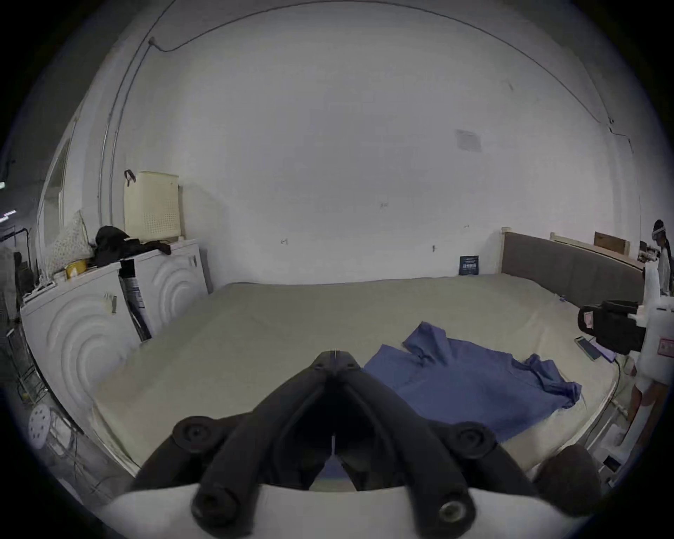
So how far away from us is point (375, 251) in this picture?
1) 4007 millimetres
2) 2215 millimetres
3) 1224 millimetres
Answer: 3) 1224 millimetres
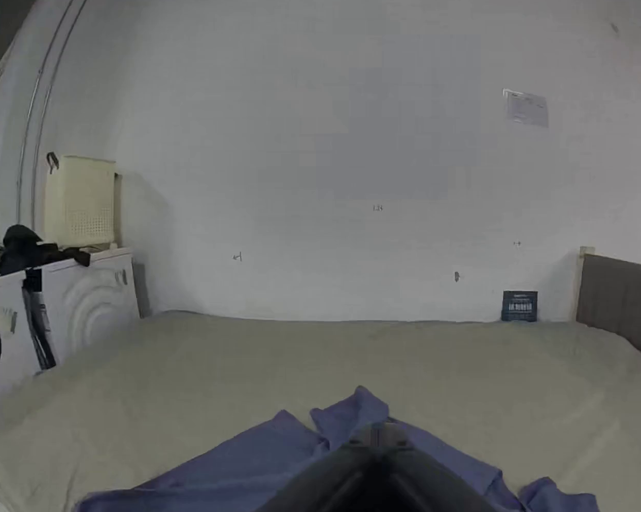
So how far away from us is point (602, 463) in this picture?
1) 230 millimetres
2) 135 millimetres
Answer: 1) 230 millimetres
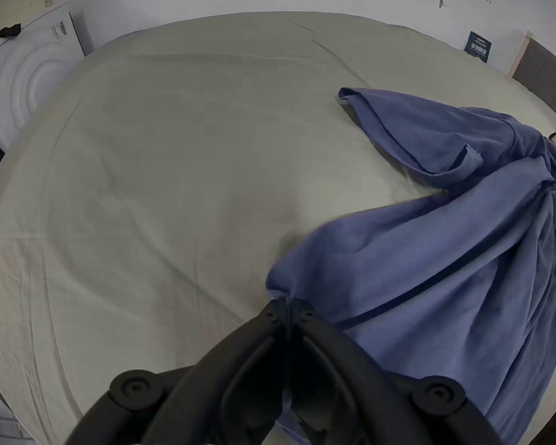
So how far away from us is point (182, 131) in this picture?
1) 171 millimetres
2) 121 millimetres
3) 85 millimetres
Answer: 1) 171 millimetres
